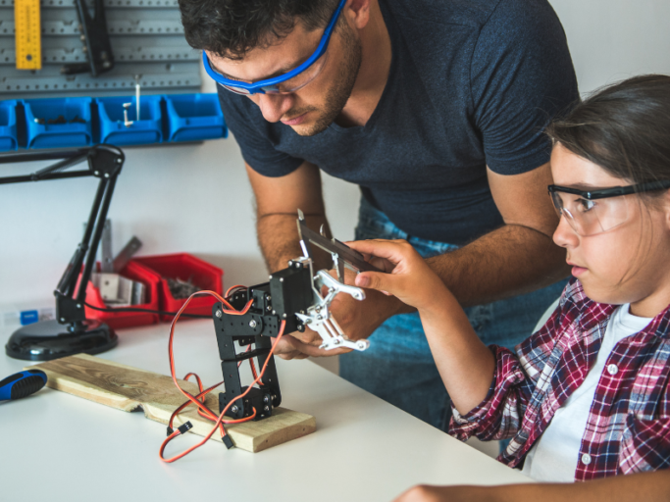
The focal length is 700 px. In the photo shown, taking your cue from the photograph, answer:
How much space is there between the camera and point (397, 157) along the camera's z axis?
1.56 m

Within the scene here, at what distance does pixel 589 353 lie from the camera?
3.97 ft

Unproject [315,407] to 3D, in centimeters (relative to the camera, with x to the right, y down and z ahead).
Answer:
(-4, 29, 128)

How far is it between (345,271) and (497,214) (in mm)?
488

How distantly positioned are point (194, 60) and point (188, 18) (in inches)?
41.1

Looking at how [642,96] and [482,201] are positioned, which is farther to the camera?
[482,201]

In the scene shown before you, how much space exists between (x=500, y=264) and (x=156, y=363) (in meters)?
0.79

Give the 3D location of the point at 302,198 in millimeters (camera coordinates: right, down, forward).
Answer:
(-85, -137, 1827)

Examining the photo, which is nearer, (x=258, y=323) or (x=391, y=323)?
(x=258, y=323)

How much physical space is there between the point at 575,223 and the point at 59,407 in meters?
0.98

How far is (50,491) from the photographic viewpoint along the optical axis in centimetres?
99

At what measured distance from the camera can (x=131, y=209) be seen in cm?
210

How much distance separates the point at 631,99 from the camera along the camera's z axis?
1.08m

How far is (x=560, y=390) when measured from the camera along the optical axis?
3.97 ft

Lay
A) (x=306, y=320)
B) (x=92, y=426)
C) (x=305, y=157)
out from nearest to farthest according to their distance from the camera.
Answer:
(x=306, y=320), (x=92, y=426), (x=305, y=157)

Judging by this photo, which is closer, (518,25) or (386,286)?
(386,286)

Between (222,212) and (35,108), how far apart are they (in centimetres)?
63

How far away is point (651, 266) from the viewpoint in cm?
108

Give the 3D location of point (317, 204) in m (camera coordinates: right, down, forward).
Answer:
(-0.05, -0.13, 1.88)

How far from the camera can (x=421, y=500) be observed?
771 millimetres

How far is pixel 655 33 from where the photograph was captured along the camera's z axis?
9.03 feet

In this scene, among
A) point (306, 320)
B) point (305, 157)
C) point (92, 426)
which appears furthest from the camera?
point (305, 157)

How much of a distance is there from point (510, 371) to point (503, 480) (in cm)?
32
